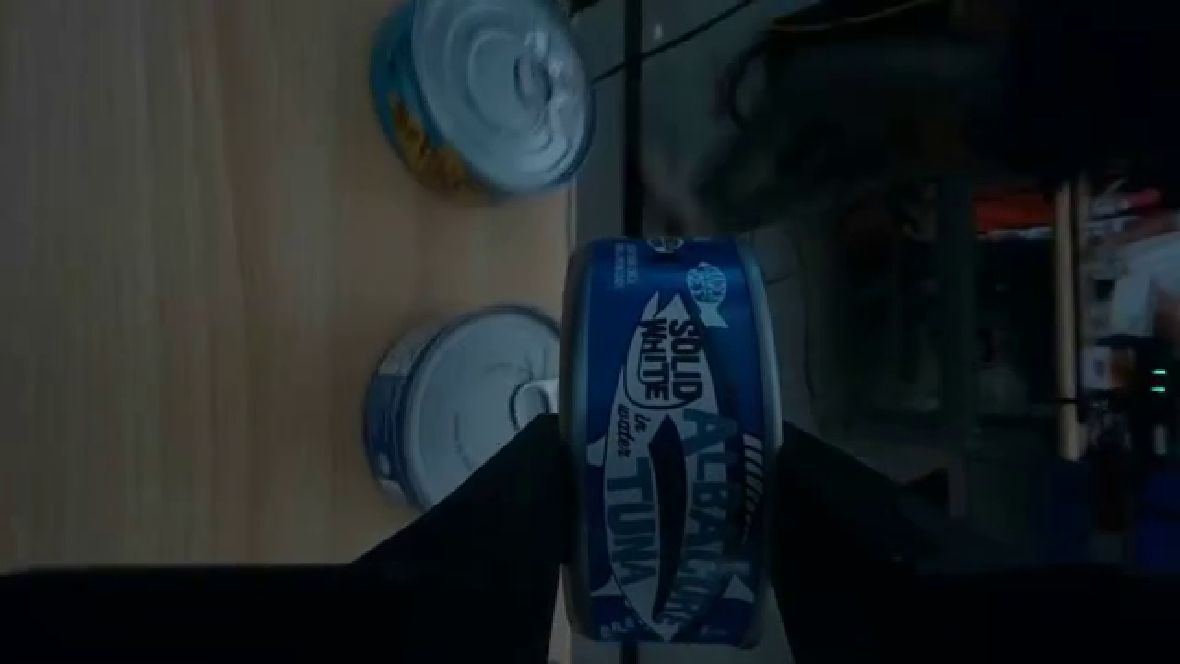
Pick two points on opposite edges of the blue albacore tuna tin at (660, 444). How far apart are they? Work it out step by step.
Real size ≈ 3.1 cm
Endpoints: (569, 443), (779, 447)
Size in the image = √((779 − 569)² + (447 − 443)²) = 210 px
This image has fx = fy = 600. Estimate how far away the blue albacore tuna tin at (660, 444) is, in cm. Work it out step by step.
Depth = focal length × real size / size in the image = 600 × 3.1 / 210 = 8.9 cm
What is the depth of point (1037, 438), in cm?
231.1
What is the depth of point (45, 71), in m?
0.155
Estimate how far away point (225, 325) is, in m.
0.184
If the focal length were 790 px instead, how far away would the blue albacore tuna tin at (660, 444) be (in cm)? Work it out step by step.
Depth = focal length × real size / size in the image = 790 × 3.1 / 210 = 11.7 cm
